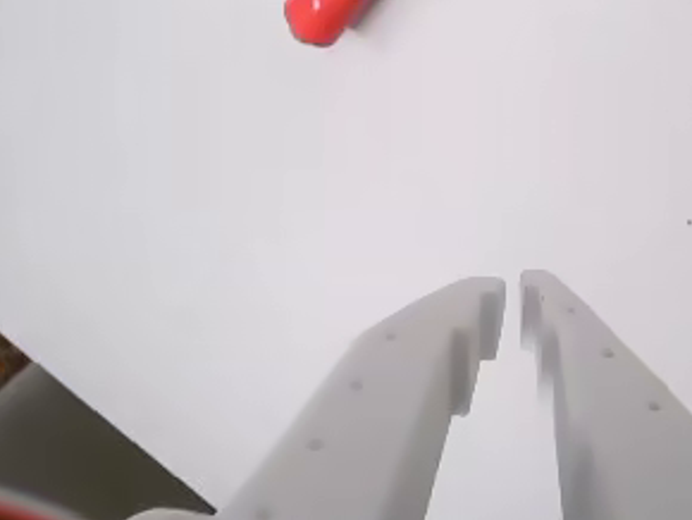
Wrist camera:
**Question:** What's the camera's distance to the spot at (340, 98) (inches)?
**Answer:** 9 inches

**Question:** which is deeper the spot at (657, 444) or the spot at (225, 144)
**Answer:** The spot at (225, 144)

**Question:** Compute the norm of the vector from the spot at (122, 225) to the spot at (325, 239). Report lengths in inches.
**Answer:** 3 inches

**Question:** What's the depth of the spot at (208, 447) in this frame (inches)?
**Answer:** 16 inches

**Question:** Estimate the real-world distance between the spot at (340, 98) and the spot at (657, 444). Report lengths in inches.
**Answer:** 6 inches

**Question:** Determine whether the spot at (122, 225) is positioned at a distance of less than 30 inches from the camera. Reply YES or NO.
**Answer:** YES

**Question:** I'd like the distance from the camera to the spot at (270, 332). Report lengths in inches.
**Answer:** 13 inches

